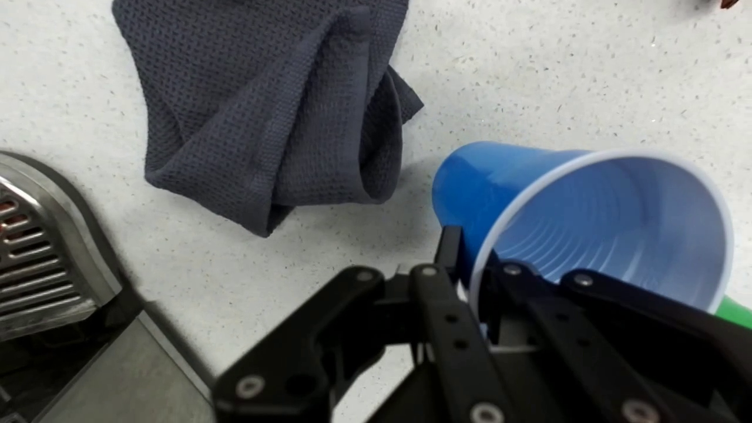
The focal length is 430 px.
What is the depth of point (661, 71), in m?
0.27
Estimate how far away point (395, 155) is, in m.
0.26
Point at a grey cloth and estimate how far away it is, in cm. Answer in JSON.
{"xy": [280, 101], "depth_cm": 24.9}
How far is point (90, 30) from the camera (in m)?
0.27
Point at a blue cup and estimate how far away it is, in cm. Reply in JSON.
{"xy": [614, 212], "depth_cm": 19.1}
